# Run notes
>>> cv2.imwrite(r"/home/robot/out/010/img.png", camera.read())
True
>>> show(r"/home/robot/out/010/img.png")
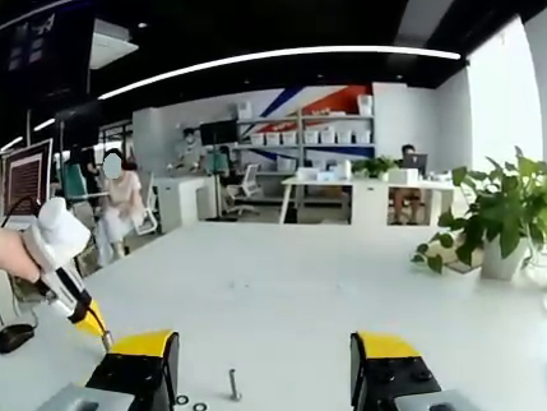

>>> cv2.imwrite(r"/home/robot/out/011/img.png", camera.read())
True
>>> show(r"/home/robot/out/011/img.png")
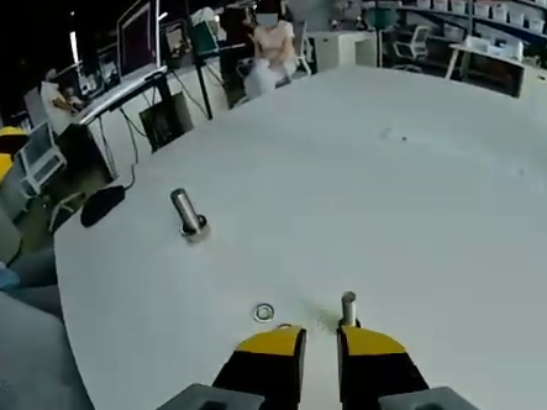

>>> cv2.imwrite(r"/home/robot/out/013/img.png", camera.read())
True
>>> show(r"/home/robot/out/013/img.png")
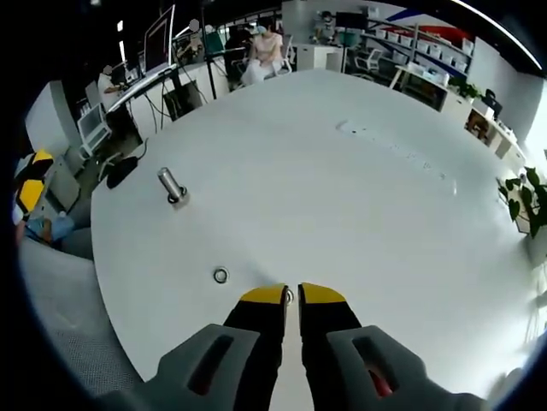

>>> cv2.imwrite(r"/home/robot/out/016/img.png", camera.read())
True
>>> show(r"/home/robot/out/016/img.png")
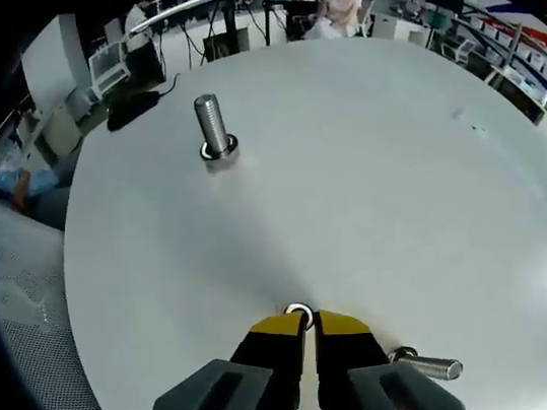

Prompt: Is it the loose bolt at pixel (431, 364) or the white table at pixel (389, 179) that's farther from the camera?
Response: The white table is more distant.

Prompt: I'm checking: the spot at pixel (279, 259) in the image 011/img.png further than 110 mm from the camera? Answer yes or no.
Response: yes

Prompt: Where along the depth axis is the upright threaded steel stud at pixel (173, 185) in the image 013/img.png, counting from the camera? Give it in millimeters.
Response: Roughly 219 mm from the viewpoint.

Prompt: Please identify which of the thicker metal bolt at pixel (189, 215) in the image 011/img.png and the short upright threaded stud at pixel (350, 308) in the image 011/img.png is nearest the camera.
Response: The nearer one is the short upright threaded stud.

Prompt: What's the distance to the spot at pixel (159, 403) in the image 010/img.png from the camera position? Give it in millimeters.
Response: The depth is 59 mm.

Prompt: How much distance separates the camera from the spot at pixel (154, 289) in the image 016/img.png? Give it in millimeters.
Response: Maybe 134 mm.

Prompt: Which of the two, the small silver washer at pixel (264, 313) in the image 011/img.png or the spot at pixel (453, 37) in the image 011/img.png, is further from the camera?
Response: The spot at pixel (453, 37) in the image 011/img.png, it's more distant.

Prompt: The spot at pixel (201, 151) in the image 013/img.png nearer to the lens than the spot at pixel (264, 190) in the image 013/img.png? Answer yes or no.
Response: no

